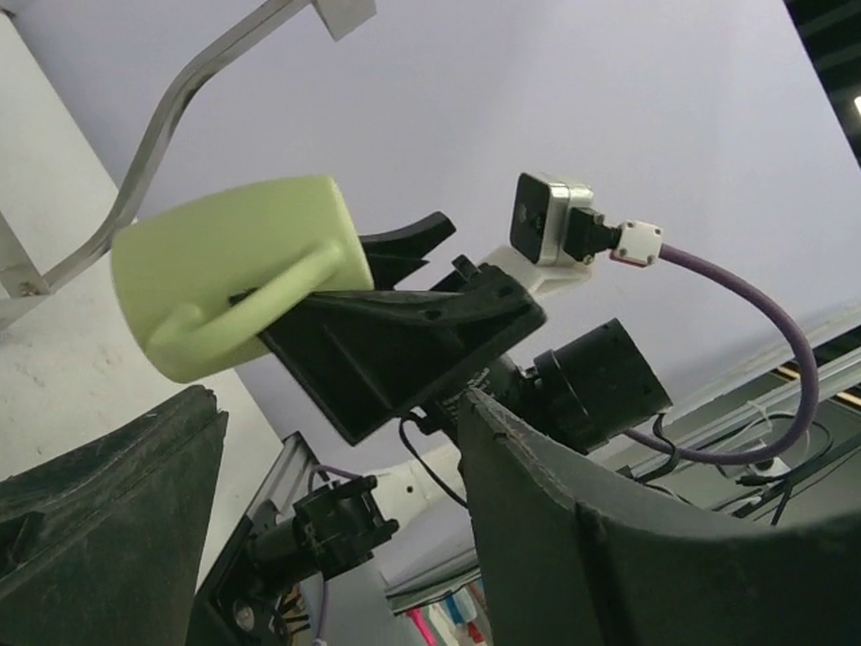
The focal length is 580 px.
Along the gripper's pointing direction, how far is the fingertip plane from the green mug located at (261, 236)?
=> Approximately 10.0 cm.
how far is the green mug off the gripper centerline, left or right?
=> Looks like 3.5 cm left.
